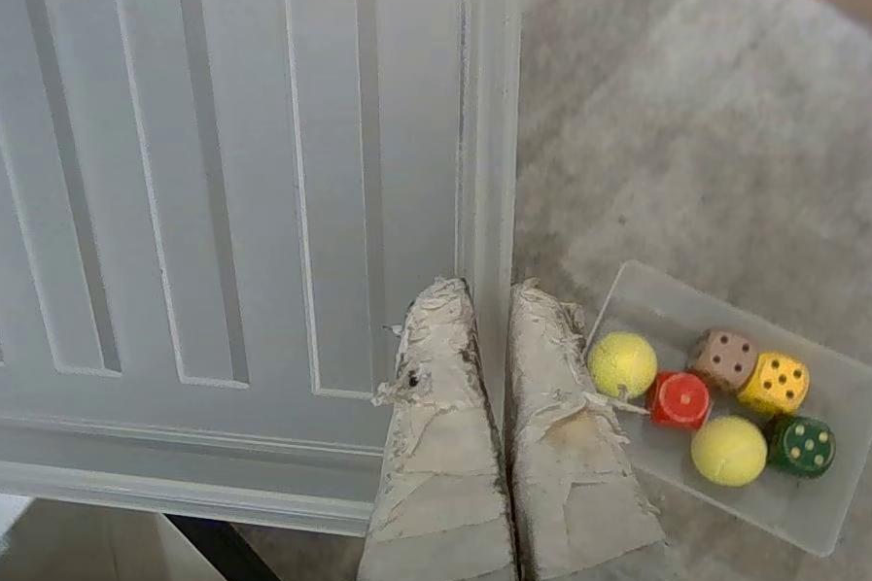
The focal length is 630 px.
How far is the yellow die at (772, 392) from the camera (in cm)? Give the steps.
Actual size ~ 6.0 cm
Endpoints: (762, 413), (791, 357)
Apparent size = sqrt((791 - 762)**2 + (413 - 357)**2) = 63 px
Depth = focal length * actual size / apparent size = 630 * 6.0 / 63 = 60.0 cm
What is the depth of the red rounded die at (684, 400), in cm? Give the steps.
Actual size ~ 5.8 cm
Endpoints: (646, 400), (710, 400)
Apparent size = 710 - 646 = 64 px
Depth = focal length * actual size / apparent size = 630 * 5.8 / 64 = 57.1 cm
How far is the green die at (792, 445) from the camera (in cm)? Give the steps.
Actual size ~ 5.8 cm
Endpoints: (769, 444), (834, 449)
Apparent size = sqrt((834 - 769)**2 + (449 - 444)**2) = 65 px
Depth = focal length * actual size / apparent size = 630 * 5.8 / 65 = 56.2 cm
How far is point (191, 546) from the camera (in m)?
0.40
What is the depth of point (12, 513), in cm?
40.4
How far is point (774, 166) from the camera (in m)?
0.69
